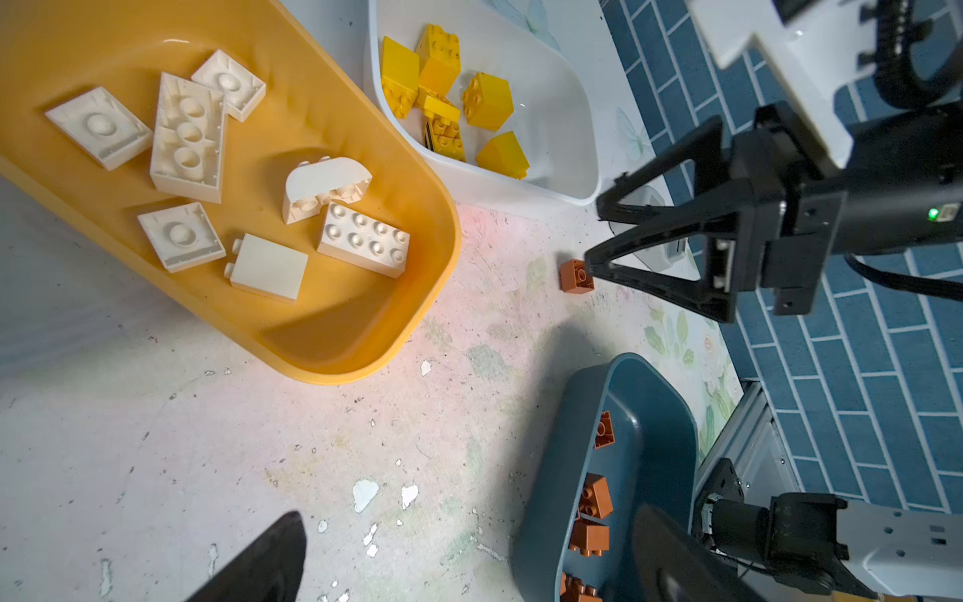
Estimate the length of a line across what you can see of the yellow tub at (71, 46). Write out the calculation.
Actual size ≈ 16.7 cm
Edges: (134, 269), (305, 31)
Apparent size = sqrt((305 - 134)^2 + (269 - 31)^2) = 293 px
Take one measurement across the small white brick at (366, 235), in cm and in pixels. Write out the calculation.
Actual size ≈ 3.6 cm
Edges: (356, 265), (372, 219)
Apparent size = sqrt((372 - 356)^2 + (265 - 219)^2) = 49 px
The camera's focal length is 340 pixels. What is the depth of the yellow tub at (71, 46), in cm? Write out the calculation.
Depth = focal length * actual size / apparent size = 340 * 16.7 / 293 = 19.4 cm
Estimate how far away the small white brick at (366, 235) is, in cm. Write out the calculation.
Depth = focal length * actual size / apparent size = 340 * 3.6 / 49 = 25.0 cm
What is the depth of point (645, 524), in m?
0.09
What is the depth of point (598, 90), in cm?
53.6
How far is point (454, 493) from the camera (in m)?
0.29
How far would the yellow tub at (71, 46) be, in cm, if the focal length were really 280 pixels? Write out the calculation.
Depth = focal length * actual size / apparent size = 280 * 16.7 / 293 = 16.0 cm
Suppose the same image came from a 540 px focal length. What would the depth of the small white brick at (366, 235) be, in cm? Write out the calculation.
Depth = focal length * actual size / apparent size = 540 * 3.6 / 49 = 39.7 cm
